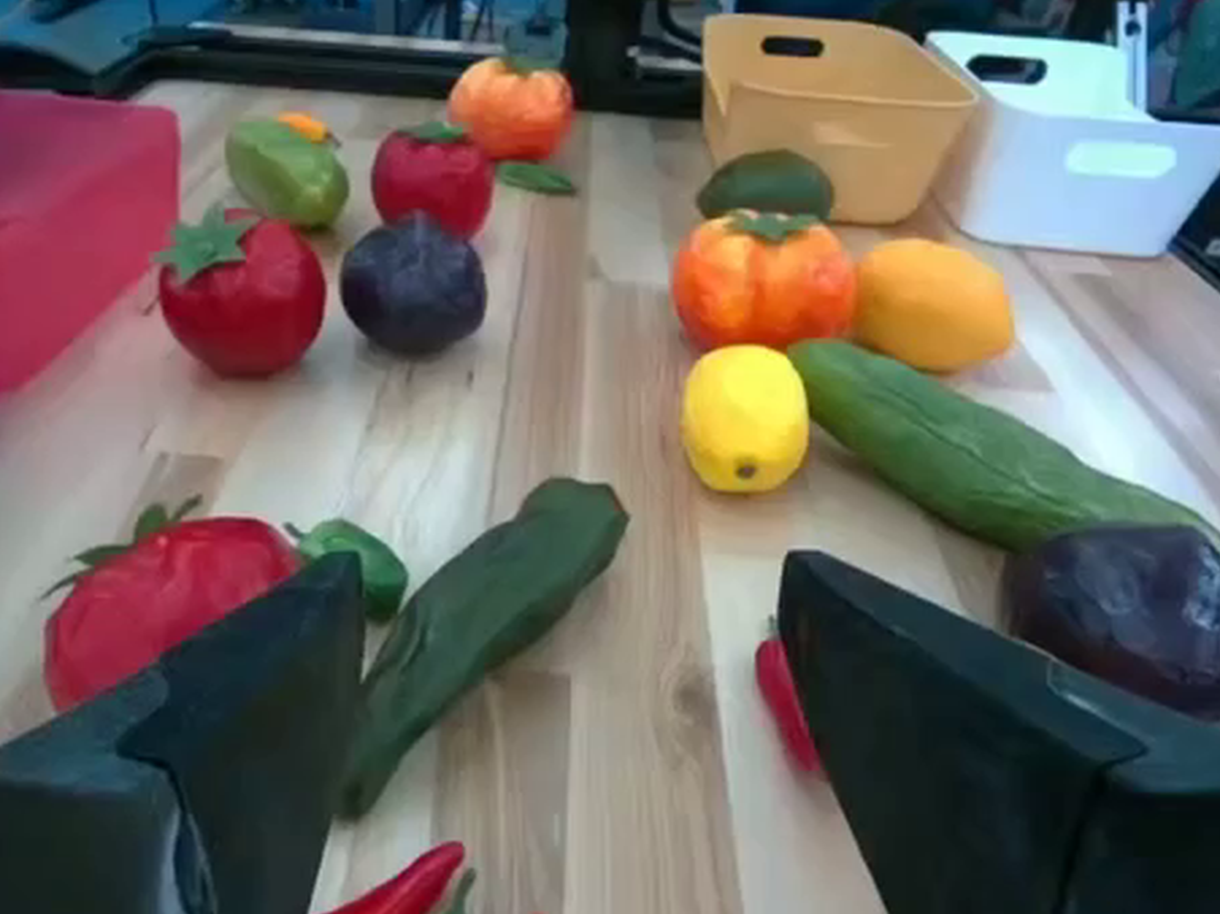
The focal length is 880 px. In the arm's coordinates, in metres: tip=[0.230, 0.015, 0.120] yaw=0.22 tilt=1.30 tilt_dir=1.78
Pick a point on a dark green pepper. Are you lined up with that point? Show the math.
Dark green pepper: at (485, 612)
Where the gripper would land, going straight down: below the image
Error right in the image ≈ -0.006 m
Error up in the image ≈ 0.091 m
Image right, in the arm's axes = (cos(yaw), sin(yaw)) = (cos(0.22), sin(0.22)) = (0.976, 0.218)
Image up, in the arm's axes = (-sin(yaw), cos(yaw)) = (-0.218, 0.976)
Move = error right × image right + error up × image up = -0.006 × (0.976, 0.218) + 0.091 × (-0.218, 0.976) = (-0.026, 0.088) m
Target = tip + move = (0.230, 0.015) + (-0.026, 0.088) = (0.204, 0.103) m
Distance to move = √((-0.026)² + 0.088²) = 0.092 m
Lined up (within 0.02 m)? 0.092 ≥ 0.02, so no
